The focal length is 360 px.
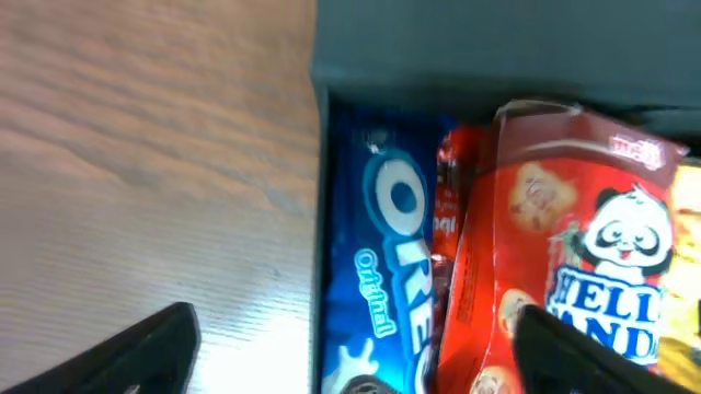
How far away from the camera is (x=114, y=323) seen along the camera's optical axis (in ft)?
0.655

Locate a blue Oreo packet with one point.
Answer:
(377, 252)

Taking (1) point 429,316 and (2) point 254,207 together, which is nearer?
(1) point 429,316

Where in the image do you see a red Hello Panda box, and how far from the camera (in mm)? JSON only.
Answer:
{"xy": [570, 241], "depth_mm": 114}

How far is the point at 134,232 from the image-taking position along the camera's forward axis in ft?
0.648

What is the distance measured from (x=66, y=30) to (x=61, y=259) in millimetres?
126

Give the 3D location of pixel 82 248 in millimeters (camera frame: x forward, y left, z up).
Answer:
(197, 151, -29)

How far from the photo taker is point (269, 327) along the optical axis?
0.204 meters

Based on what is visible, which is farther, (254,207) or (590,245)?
(254,207)

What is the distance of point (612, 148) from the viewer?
0.374 feet

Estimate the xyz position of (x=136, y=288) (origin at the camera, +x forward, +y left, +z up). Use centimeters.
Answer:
(19.9, 12.2, -5.1)

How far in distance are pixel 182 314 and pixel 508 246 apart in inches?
4.10

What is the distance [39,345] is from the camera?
0.650ft

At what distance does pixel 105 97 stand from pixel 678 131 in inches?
10.90

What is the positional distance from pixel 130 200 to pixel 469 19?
0.191 metres

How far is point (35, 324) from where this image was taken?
19.8cm

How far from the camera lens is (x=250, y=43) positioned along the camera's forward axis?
0.643 ft

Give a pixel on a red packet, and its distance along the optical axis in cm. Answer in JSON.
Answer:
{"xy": [449, 197], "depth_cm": 16.1}

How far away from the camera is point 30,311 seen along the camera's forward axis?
19.7cm

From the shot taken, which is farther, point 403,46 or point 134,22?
point 134,22
